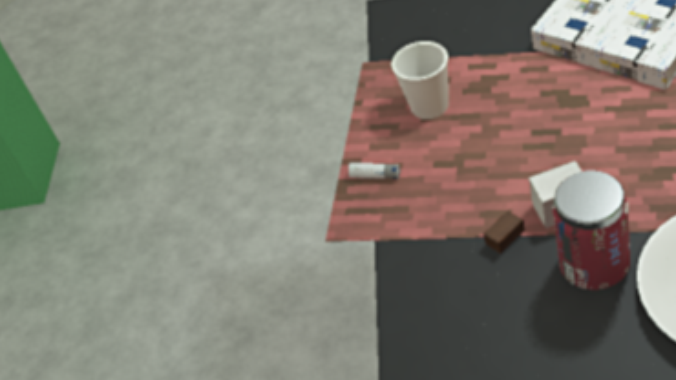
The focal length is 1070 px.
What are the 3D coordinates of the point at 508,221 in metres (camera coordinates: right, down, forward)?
(0.203, 0.038, 1.258)

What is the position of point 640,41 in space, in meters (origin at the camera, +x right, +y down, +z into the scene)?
(0.406, -0.200, 1.394)

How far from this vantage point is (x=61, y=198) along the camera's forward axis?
2721mm

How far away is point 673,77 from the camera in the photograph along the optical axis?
4.536 ft

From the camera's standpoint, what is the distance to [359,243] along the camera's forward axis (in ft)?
7.876

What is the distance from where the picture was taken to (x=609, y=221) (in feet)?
3.641

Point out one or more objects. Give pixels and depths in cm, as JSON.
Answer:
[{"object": "block", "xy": [505, 232], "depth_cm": 124.8}, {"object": "jar", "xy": [592, 229], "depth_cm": 111.3}, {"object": "cup", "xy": [424, 90], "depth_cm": 138.8}]

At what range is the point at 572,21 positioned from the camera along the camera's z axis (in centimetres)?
145.1

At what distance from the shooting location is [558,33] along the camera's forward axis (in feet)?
4.724

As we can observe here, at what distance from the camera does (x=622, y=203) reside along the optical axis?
111.4 centimetres

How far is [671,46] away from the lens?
4.505ft
